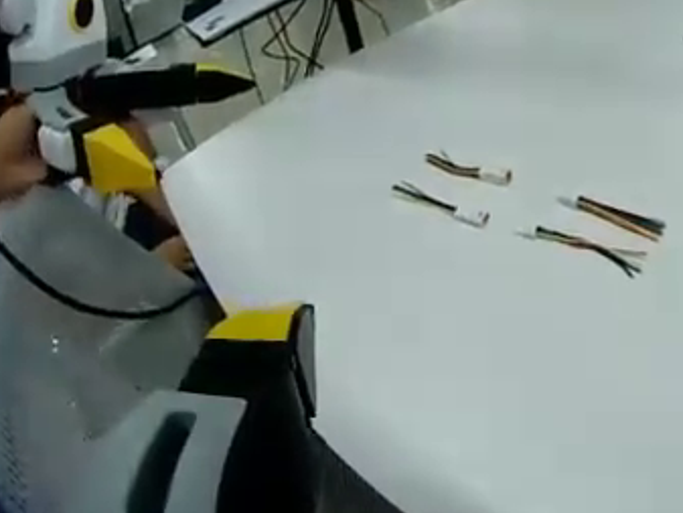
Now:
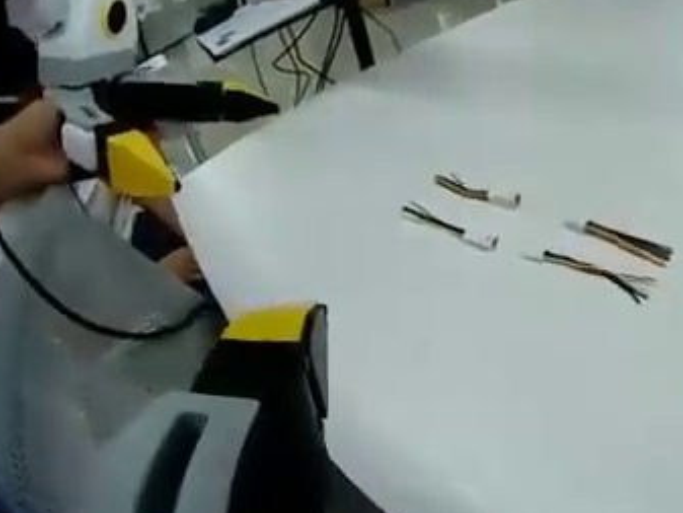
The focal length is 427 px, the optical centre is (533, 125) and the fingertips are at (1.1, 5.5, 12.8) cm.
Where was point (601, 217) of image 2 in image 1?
[593, 193]
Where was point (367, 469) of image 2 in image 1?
[364, 456]
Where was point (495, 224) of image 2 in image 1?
[486, 200]
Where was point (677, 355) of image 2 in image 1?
[672, 331]
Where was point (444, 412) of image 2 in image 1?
[438, 393]
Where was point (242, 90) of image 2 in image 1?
[217, 69]
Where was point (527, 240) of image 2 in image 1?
[519, 216]
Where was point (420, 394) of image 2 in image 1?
[413, 375]
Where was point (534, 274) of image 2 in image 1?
[526, 251]
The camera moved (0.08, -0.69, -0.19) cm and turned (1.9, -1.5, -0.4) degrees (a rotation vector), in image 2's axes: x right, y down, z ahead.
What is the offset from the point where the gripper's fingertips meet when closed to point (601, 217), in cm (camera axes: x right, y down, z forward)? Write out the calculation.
Match in image 1: (593, 193)
Lens distortion: small
With the camera's turn undone = (593, 193) rotated by (-1.9, 1.5, 0.4) degrees = (604, 208)
Disparity in y = 208 - 217 = -9 px, too small to triangulate
Depth ≈ 32.4 cm
Right of the camera ≈ 5.3 cm
Down from the camera ≈ 7.2 cm
Offset = (right, down, depth) - fingertips = (5.3, 7.2, 32.4) - (1.1, 5.5, 12.8) = (4.2, 1.7, 19.6) cm
Would the fingertips close on that exact spot? no
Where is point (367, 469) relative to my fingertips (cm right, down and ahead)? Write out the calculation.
Match in image 1: (364, 456)
Lens distortion: too large to triangulate
Depth ≈ 16.0 cm
Right of the camera ≈ -8.9 cm
Down from the camera ≈ 18.5 cm
Offset = (right, down, depth) - fingertips = (-8.9, 18.5, 16.0) - (1.1, 5.5, 12.8) = (-10.0, 13.0, 3.2) cm
Would the fingertips close on that exact spot? no
